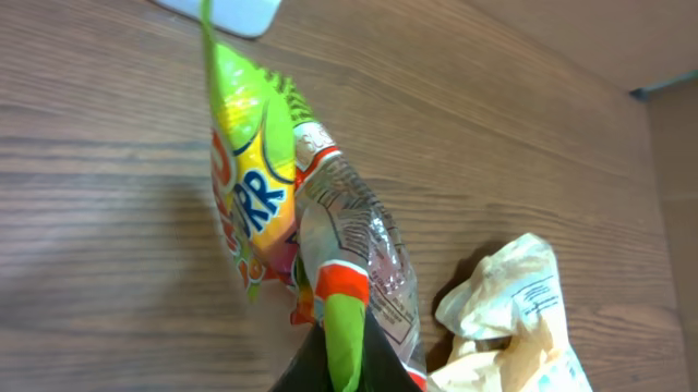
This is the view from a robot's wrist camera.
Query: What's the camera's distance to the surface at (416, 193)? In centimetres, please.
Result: 34.4 cm
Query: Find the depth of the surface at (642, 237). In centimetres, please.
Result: 56.6 cm
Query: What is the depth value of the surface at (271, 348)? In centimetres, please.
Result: 25.1 cm
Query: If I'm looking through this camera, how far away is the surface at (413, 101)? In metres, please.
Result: 0.364 m
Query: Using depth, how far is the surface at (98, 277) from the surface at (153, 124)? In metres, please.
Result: 0.103 m
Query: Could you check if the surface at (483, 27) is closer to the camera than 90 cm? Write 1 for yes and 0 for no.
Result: 1
